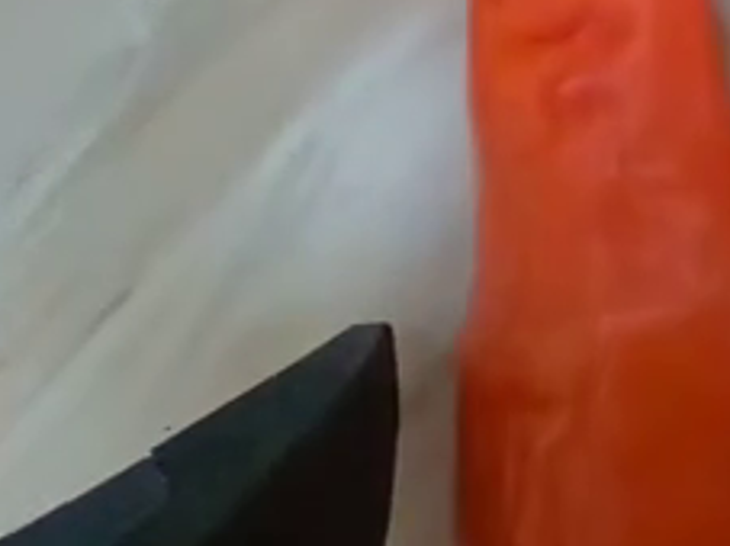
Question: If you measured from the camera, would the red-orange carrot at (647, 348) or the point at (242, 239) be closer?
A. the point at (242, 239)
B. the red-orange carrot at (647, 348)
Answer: B.

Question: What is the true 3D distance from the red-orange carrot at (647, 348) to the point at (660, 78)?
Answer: 0.025 m

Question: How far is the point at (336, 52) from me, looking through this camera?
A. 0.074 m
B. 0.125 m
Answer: B.

